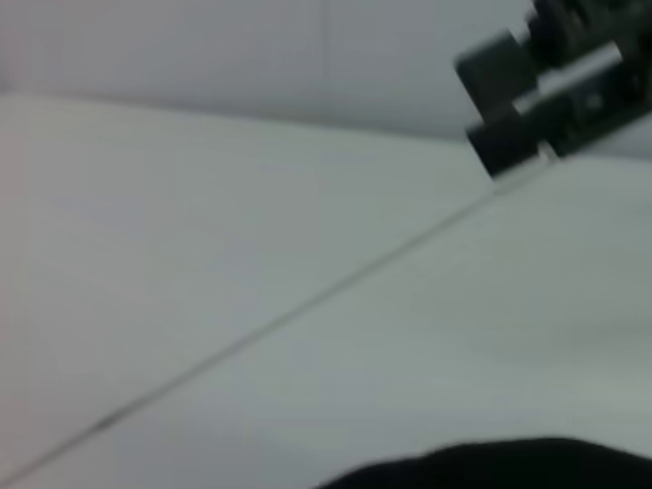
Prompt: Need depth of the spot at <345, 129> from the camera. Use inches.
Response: 35.1 in

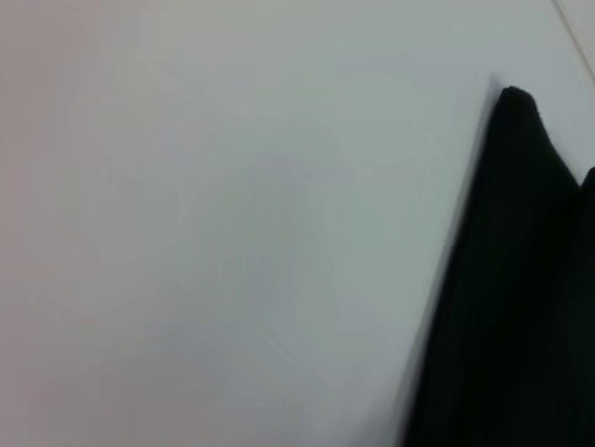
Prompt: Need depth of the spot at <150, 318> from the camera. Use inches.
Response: 5.6 in

